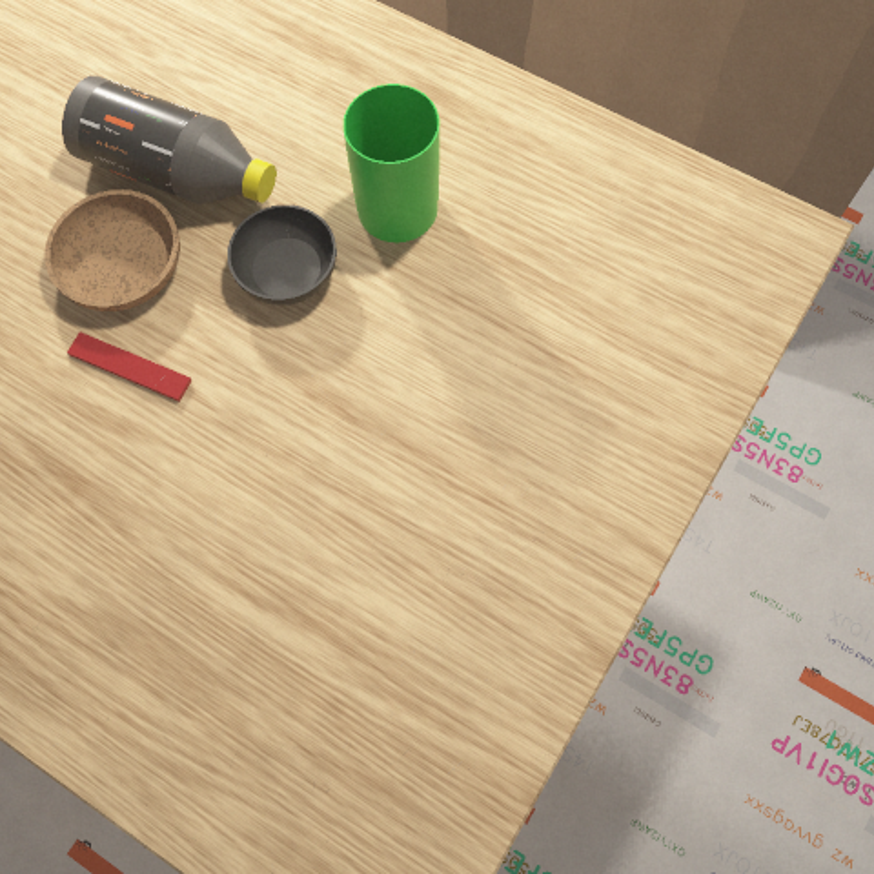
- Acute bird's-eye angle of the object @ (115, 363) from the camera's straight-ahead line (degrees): 65°
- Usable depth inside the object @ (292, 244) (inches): 0.9 in
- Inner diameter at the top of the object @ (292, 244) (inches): 3.0 in
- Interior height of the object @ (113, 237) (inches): 0.8 in
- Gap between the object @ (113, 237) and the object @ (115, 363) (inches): 0.7 in
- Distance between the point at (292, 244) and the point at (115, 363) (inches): 6.3 in
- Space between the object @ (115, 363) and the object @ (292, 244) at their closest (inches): 2.9 in
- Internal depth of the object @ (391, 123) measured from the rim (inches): 3.9 in
